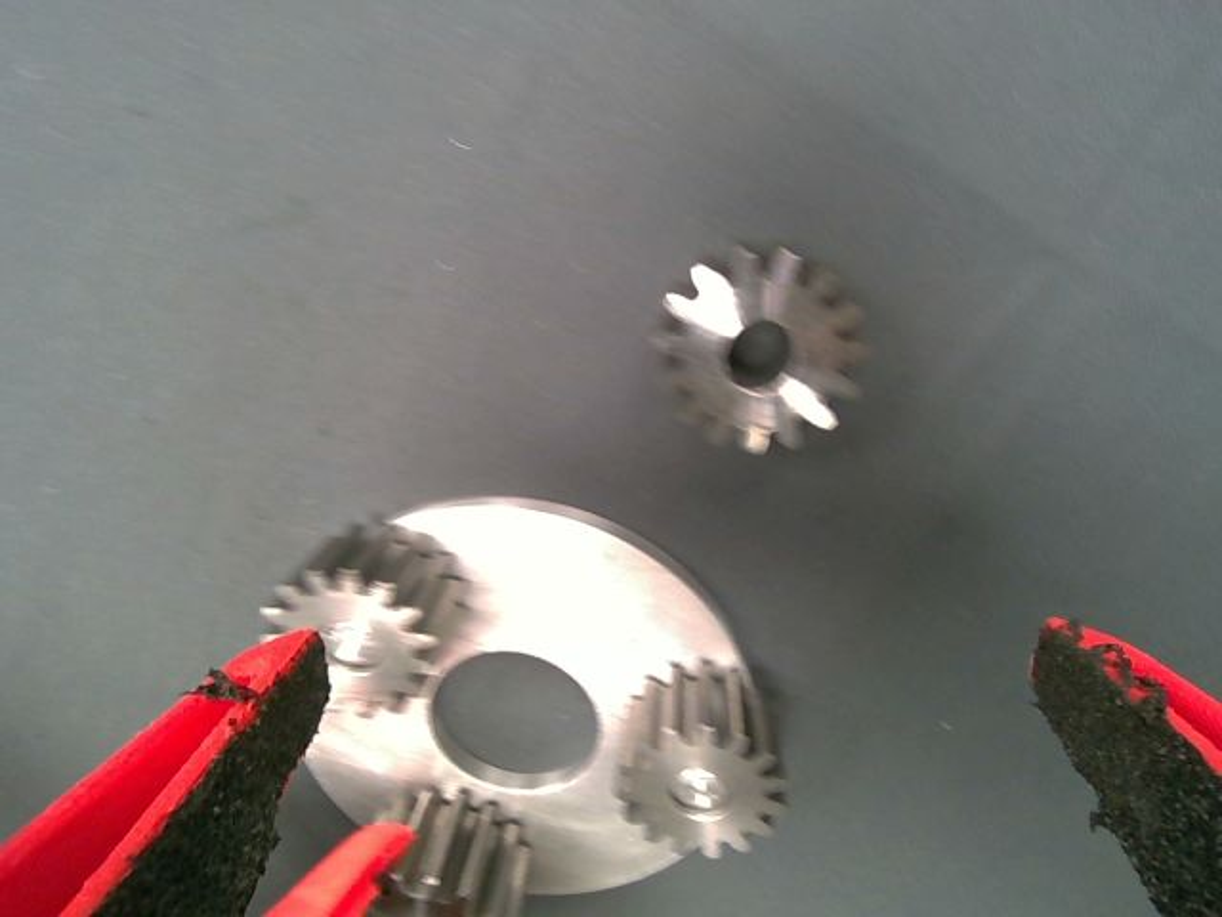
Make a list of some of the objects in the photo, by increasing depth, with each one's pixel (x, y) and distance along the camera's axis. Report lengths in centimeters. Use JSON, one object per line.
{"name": "silver metal gear", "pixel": [758, 354], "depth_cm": 15.8}
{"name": "silver metal gear", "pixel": [380, 597], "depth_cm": 17.2}
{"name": "silver metal gear", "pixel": [697, 772], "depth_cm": 18.1}
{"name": "round metal plate", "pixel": [571, 589], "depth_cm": 18.8}
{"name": "silver metal gear", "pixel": [466, 860], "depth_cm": 20.9}

